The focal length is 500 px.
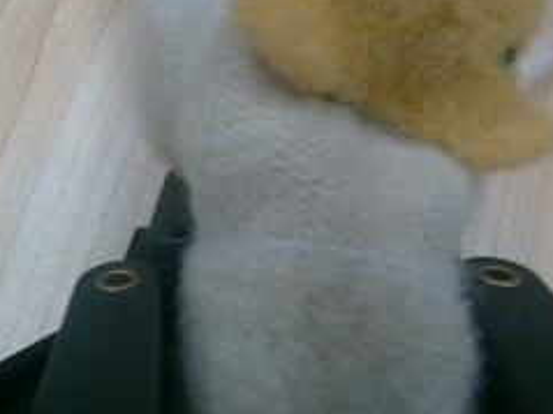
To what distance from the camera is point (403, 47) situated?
2.77 inches

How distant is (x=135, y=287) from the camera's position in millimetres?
76

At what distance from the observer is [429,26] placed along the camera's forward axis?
2.74 inches

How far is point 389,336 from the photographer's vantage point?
6.4 centimetres

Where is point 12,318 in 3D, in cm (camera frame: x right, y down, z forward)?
(-5.5, 2.3, 10.1)

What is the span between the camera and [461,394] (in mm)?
64

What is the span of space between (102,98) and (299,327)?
0.087m

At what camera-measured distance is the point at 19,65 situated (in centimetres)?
12.6

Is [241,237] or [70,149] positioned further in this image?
[70,149]

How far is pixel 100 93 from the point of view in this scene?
124mm

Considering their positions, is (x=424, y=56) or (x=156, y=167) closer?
(x=424, y=56)

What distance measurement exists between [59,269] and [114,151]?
31mm

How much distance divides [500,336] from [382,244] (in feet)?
0.065

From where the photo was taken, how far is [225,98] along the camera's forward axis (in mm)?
74

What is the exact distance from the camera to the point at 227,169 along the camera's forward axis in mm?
72

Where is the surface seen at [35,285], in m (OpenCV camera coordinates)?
(-0.052, 0.017, 0.104)

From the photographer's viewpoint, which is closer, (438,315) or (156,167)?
(438,315)

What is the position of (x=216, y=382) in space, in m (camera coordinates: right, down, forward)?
(-0.008, 0.023, 0.065)

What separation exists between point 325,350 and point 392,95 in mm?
36

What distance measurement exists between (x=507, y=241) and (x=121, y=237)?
8.6 cm

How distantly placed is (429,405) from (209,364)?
0.092 ft
